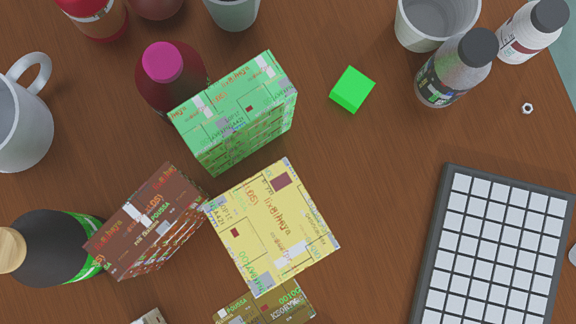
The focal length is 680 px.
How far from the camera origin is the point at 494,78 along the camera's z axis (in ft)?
2.26

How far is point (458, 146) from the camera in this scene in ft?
2.23

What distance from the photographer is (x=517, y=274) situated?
0.65 meters

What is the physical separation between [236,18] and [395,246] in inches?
10.46

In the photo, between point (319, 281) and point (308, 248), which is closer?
point (308, 248)

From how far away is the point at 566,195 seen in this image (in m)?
0.66

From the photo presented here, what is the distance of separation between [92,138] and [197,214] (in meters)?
0.17

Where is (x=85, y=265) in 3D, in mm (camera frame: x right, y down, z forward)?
(-162, 83, 547)

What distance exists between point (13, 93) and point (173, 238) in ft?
0.60

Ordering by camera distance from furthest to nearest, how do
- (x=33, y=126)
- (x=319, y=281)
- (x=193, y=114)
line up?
1. (x=319, y=281)
2. (x=33, y=126)
3. (x=193, y=114)

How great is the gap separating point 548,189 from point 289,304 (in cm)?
27.4

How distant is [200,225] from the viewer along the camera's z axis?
66.4cm

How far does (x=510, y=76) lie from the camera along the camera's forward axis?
689 mm

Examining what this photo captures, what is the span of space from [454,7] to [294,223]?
31.4cm

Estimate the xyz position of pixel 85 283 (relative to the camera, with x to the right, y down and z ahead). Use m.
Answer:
(-0.194, 0.116, 0.655)

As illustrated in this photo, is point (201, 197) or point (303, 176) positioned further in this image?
point (303, 176)

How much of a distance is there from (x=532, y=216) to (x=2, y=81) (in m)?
0.52

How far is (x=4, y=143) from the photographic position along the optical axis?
0.57m

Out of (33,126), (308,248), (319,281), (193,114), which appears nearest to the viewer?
(308,248)

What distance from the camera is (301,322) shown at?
65.6 centimetres

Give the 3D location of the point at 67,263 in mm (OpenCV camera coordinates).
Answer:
(-164, 75, 510)

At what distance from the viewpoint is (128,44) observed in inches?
26.83

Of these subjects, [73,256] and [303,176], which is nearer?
[73,256]
